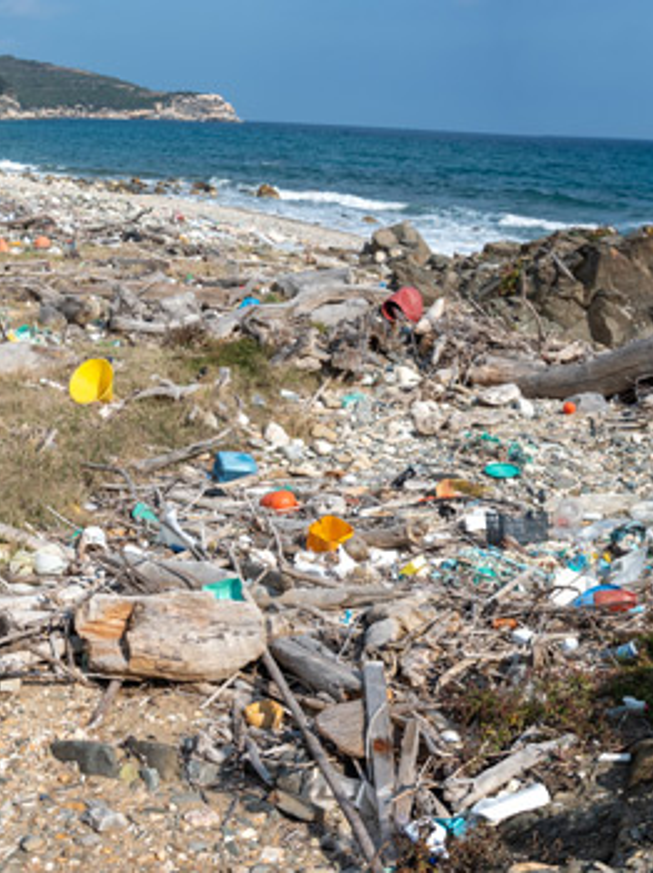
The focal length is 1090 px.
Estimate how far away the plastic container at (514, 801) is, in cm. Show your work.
Edge pixels: (470, 816), (547, 789)
Actual size ~ 30.4 cm
Apparent size = sqrt((547 - 470)**2 + (816 - 789)**2) = 82 px
Depth = focal length * actual size / apparent size = 1090 * 30.4 / 82 = 404.1 cm
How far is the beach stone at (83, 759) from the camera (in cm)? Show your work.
Edge pixels: (49, 752), (118, 758)
Actual size ~ 27.2 cm
Apparent size = sqrt((118 - 49)**2 + (758 - 752)**2) = 69 px
Depth = focal length * actual size / apparent size = 1090 * 27.2 / 69 = 429.7 cm
